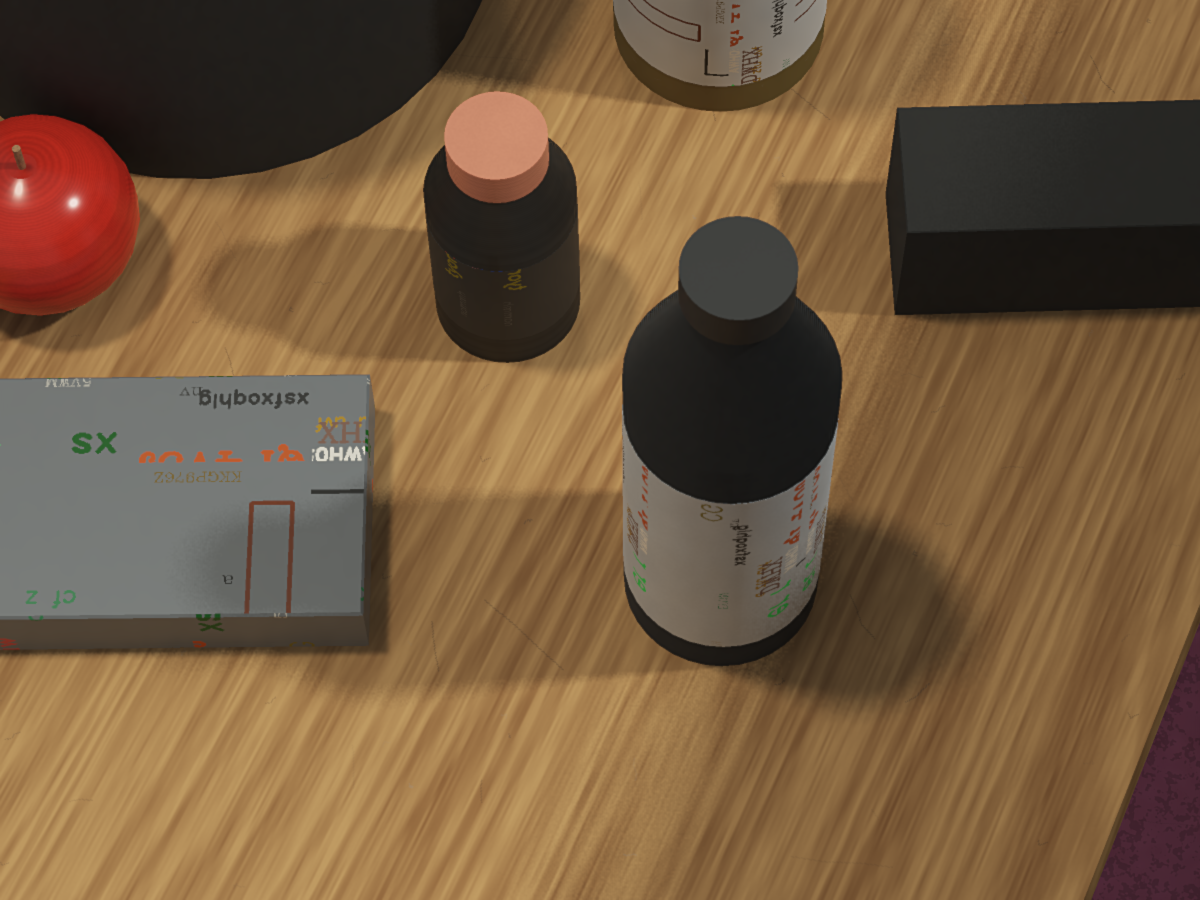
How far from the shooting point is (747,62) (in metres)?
1.016

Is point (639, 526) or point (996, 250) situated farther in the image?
point (996, 250)

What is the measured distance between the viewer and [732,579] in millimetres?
897

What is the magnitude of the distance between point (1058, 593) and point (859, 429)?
80 mm

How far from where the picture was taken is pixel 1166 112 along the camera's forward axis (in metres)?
0.978

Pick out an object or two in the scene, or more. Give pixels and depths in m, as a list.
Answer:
- bottle [728,449]: 0.831 m

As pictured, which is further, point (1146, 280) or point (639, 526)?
point (1146, 280)

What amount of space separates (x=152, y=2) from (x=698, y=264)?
0.225m

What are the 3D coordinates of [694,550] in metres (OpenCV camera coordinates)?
(0.026, 0.028, 0.883)

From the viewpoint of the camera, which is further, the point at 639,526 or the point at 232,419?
the point at 232,419

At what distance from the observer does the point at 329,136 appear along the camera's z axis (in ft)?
3.374

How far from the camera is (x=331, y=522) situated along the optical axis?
0.949m

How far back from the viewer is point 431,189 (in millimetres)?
944

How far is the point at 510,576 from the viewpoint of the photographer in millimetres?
967

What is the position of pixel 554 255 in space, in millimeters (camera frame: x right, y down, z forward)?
(-14, -58, 953)

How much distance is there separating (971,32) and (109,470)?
0.320 meters

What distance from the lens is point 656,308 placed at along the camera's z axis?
0.847 m

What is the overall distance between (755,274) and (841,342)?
208 mm
